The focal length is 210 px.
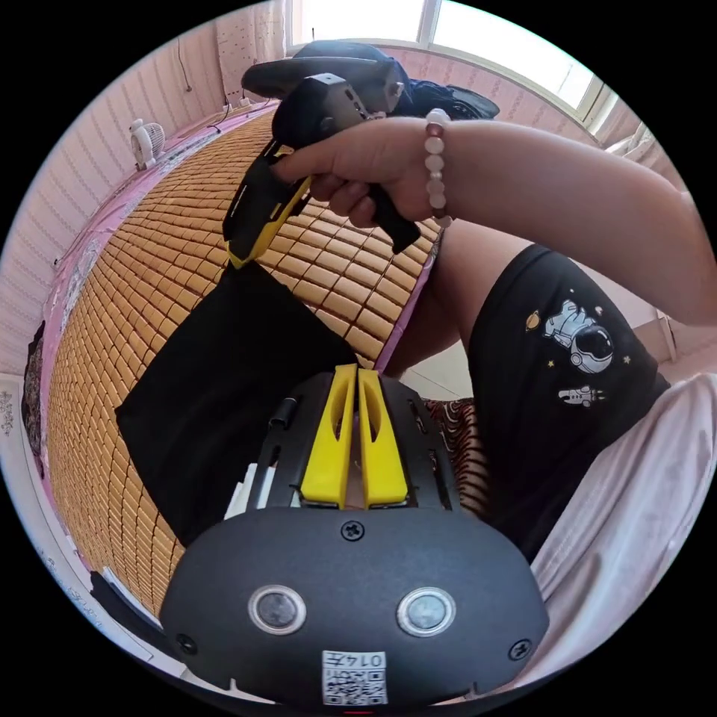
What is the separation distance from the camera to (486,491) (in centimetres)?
18.2

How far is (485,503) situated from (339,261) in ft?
1.038

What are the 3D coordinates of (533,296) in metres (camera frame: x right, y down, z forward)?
(0.156, -0.064, 0.147)

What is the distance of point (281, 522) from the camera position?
0.149 feet

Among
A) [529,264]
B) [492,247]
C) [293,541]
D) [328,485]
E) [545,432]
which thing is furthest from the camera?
[492,247]

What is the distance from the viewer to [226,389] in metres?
0.167

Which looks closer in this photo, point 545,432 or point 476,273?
point 545,432

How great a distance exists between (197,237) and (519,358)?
1.452 ft

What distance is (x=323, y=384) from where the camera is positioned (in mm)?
104

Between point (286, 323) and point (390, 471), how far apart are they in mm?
161

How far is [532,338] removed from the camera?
0.475ft

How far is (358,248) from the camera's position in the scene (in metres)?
0.224

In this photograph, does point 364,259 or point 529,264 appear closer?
point 529,264

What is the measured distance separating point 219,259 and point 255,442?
23.2 centimetres

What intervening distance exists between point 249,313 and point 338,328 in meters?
0.088

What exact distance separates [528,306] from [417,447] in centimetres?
17.3

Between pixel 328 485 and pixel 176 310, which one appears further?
pixel 176 310

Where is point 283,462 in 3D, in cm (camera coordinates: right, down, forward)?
(-2.8, 3.4, 6.7)

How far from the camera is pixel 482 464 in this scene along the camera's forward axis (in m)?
0.191

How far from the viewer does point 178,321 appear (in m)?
0.198

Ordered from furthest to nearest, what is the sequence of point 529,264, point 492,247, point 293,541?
1. point 492,247
2. point 529,264
3. point 293,541

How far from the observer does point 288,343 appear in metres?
0.182

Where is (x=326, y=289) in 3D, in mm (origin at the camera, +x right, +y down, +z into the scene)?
(-38, -80, 209)
